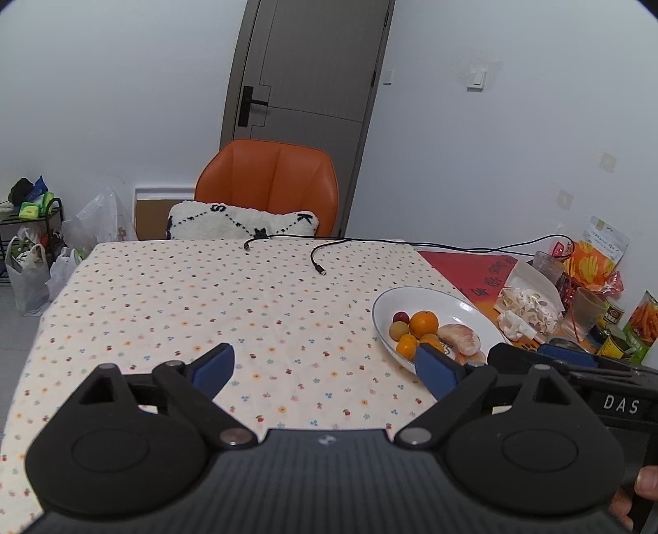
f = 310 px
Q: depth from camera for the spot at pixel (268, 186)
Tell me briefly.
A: Around 99.3 centimetres.
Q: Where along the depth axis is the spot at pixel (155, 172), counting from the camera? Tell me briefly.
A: Somewhere near 146.0 centimetres.
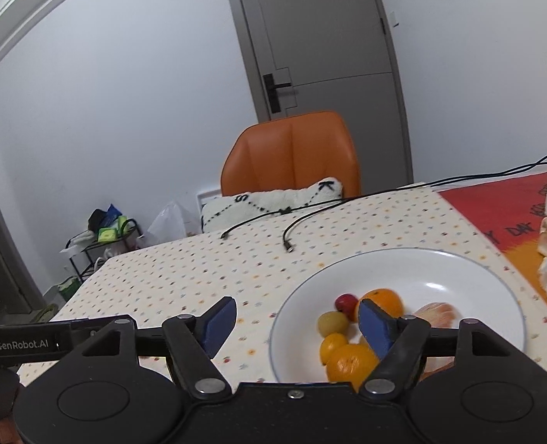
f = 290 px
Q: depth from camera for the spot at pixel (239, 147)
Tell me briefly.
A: Around 97.3 centimetres.
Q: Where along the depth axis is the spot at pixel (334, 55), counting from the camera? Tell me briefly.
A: Somewhere near 144.9 centimetres.
